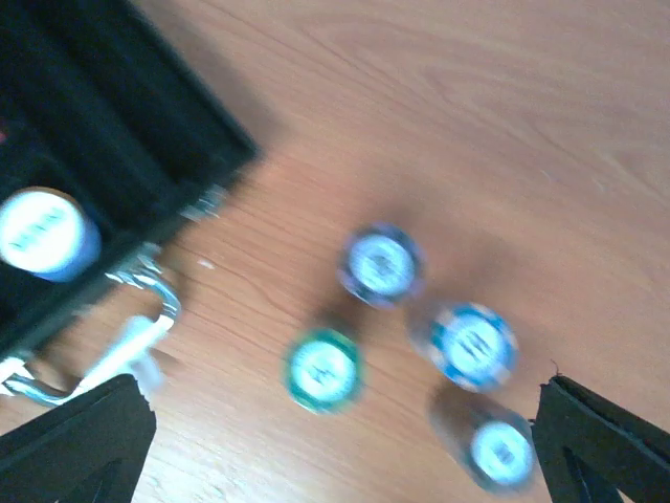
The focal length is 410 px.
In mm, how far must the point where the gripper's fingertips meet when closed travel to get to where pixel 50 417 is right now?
56

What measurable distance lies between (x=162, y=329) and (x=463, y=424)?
183 millimetres

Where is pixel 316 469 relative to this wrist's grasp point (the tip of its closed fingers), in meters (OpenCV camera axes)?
(-0.013, 0.106, 0.165)

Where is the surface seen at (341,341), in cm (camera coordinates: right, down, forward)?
(0.3, 4.4, 20.0)

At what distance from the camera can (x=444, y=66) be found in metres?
0.28

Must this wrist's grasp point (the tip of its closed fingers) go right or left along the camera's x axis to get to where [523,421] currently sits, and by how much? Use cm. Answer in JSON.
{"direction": "right", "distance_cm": 9.3}

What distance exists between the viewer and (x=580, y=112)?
28.3 centimetres

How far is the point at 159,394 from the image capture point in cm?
26.1

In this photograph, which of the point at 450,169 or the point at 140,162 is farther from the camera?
the point at 450,169

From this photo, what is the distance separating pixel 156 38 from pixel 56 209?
0.389 ft

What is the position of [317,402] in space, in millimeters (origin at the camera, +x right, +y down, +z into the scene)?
(-9, 73, 198)

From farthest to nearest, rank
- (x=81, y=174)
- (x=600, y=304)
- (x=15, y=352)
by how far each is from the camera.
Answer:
(x=600, y=304)
(x=81, y=174)
(x=15, y=352)

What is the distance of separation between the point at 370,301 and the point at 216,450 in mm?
150

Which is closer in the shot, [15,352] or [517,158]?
[15,352]

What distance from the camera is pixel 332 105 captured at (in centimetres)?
27.9

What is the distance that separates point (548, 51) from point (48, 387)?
0.40 meters

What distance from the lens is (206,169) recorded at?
241mm

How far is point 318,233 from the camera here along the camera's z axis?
0.27 m

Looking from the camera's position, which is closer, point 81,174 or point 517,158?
point 81,174

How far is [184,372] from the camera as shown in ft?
0.86

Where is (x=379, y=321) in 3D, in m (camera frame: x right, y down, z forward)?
(0.029, 0.046, 0.269)

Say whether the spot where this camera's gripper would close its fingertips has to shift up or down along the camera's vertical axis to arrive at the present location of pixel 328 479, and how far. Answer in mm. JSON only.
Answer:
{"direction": "down", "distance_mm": 112}

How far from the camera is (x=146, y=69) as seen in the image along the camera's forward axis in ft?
0.86

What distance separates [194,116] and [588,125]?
26.7 centimetres

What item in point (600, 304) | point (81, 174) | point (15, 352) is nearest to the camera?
point (15, 352)

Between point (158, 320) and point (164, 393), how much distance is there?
0.158 ft

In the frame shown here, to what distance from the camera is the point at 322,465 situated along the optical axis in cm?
26.1
